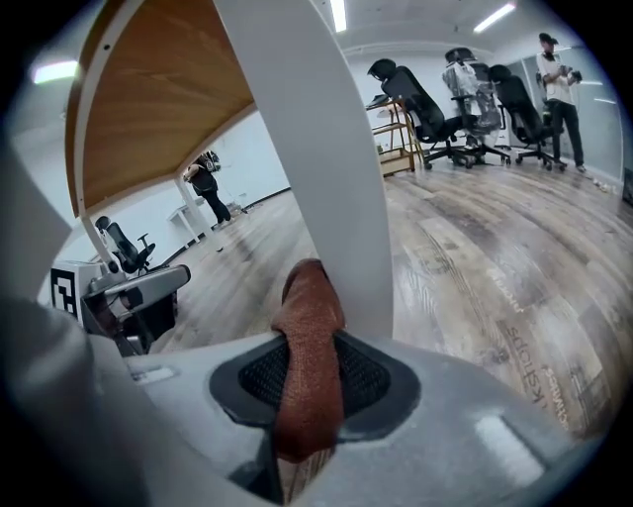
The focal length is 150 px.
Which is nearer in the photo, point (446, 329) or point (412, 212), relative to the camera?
point (446, 329)

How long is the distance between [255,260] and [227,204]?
3953 millimetres

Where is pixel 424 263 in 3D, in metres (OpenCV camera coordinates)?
(0.249, 0.022, 0.307)

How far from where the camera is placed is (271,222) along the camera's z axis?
1.25m

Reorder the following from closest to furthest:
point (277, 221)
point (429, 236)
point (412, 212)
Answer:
point (429, 236) < point (412, 212) < point (277, 221)

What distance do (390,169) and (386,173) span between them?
0.05 metres

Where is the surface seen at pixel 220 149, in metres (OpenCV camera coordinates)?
(-2.910, -3.122, 3.426)

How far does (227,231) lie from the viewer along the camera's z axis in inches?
76.84

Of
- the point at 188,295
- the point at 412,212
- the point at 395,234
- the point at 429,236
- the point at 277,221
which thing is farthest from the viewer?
the point at 277,221

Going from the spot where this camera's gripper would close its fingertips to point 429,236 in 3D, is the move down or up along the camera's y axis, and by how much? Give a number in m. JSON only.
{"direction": "up", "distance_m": 0.107}

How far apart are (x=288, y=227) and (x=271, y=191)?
375.5cm

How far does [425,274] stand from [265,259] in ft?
1.90

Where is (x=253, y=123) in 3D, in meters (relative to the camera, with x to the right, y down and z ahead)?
(-1.743, -3.536, 3.090)

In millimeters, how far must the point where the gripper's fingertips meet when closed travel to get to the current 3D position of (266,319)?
280

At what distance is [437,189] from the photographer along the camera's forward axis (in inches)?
25.64

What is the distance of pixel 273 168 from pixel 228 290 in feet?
13.61

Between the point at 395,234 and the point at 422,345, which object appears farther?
the point at 395,234

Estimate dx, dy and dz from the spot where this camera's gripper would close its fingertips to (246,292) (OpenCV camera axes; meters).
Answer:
(-0.232, 0.075, 0.359)

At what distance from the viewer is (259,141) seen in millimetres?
3343

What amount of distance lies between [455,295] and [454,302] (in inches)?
0.64

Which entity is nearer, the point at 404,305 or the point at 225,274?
the point at 404,305

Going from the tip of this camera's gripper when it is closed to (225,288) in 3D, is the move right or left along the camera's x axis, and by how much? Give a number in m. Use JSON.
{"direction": "left", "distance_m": 0.371}

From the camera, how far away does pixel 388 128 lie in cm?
101.4

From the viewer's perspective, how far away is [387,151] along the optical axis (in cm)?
134.9

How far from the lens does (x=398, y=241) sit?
41.8cm

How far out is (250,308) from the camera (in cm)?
39.0

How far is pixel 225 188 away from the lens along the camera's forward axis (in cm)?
366.2
